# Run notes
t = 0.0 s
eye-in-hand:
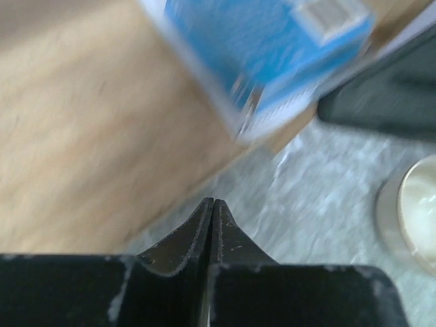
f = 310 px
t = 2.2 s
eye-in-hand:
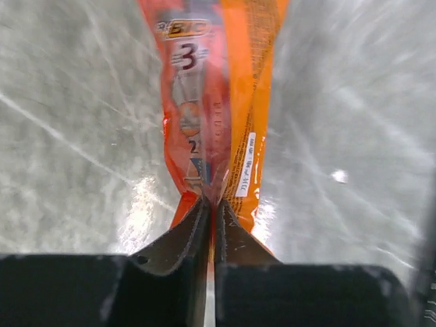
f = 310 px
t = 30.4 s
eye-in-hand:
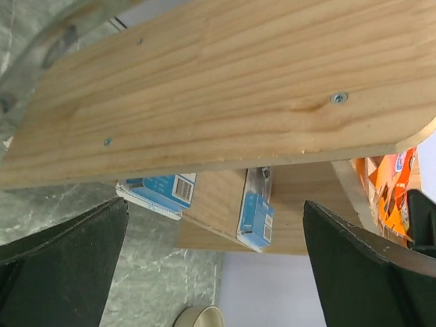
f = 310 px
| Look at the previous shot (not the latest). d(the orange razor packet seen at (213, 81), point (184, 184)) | 5.3 centimetres |
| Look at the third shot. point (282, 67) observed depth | 22.4 centimetres |
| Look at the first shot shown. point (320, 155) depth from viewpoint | 39.2 centimetres |
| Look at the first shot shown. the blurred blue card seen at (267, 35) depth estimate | 13.7 centimetres |
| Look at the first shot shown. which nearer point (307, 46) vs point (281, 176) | point (307, 46) |
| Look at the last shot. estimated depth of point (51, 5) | 48.5 centimetres |
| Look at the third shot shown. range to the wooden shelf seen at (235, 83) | 24.3 centimetres |
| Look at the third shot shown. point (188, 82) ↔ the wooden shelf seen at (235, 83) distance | 5.3 centimetres |
